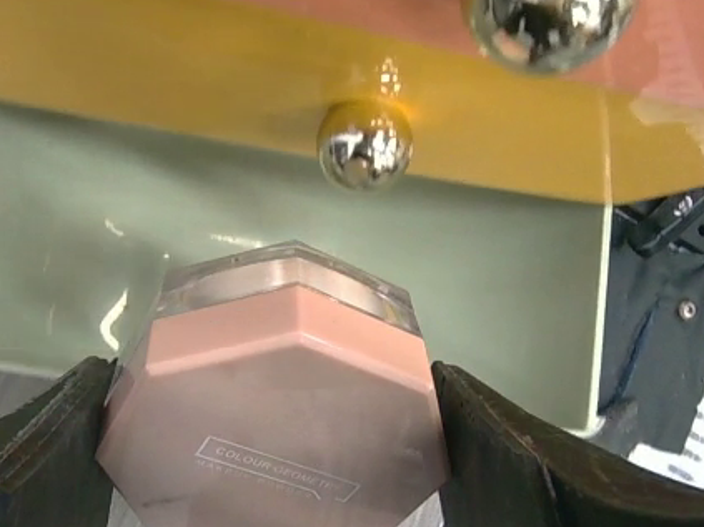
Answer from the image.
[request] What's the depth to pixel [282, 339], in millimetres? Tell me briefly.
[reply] The distance from the camera to pixel [282, 339] is 106 millimeters.
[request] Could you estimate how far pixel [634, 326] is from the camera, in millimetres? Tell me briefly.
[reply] The camera's distance to pixel [634, 326] comes out to 339 millimeters.
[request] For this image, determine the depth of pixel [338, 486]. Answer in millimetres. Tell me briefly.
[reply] In camera coordinates, pixel [338, 486] has a depth of 122 millimeters.
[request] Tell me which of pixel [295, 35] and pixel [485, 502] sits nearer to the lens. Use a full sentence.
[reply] For pixel [295, 35] versus pixel [485, 502], closer to the camera is pixel [485, 502].
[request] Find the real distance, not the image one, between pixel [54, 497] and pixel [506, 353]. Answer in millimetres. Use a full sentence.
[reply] Measured point to point, pixel [54, 497] and pixel [506, 353] are 189 millimeters apart.
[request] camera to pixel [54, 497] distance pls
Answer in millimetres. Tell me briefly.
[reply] Pixel [54, 497] has a depth from the camera of 97 millimeters.
